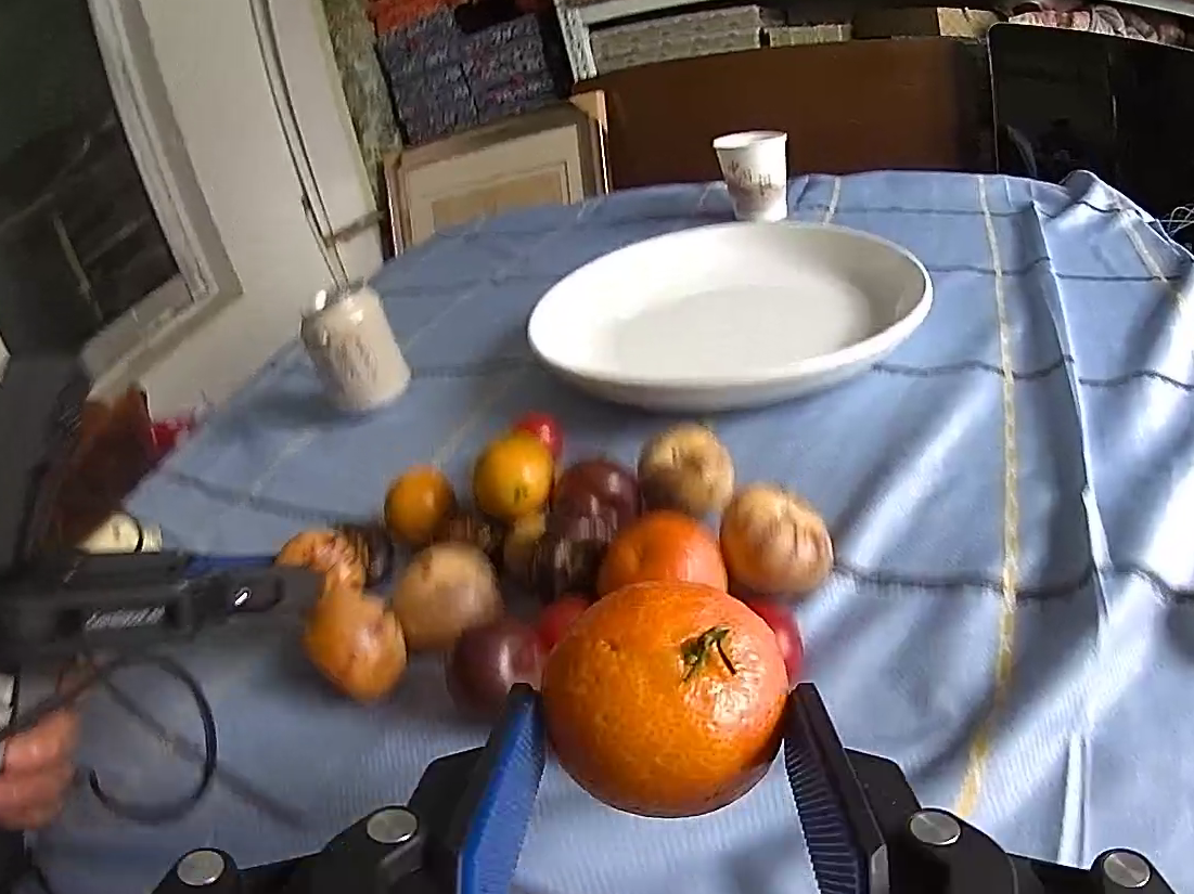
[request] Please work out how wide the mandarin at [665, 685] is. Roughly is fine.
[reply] 4 centimeters
